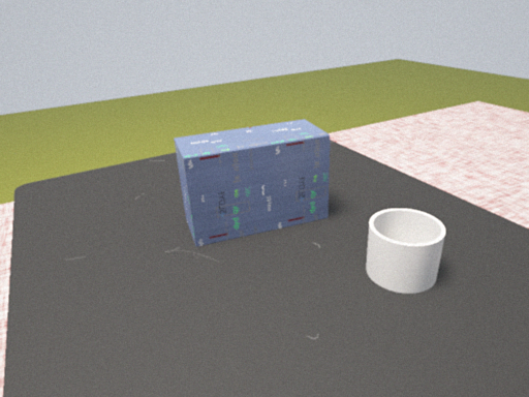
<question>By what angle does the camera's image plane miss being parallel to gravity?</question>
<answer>27 degrees.</answer>
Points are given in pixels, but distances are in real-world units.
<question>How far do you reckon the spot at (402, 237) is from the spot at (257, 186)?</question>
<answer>11.1 cm.</answer>
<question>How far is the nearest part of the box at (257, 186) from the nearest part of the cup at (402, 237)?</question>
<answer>6.2 cm.</answer>
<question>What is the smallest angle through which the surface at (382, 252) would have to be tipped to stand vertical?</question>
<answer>0 degrees.</answer>
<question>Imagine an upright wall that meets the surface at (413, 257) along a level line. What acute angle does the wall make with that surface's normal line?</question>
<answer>90 degrees.</answer>
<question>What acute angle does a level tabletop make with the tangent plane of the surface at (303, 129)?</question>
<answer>0 degrees.</answer>
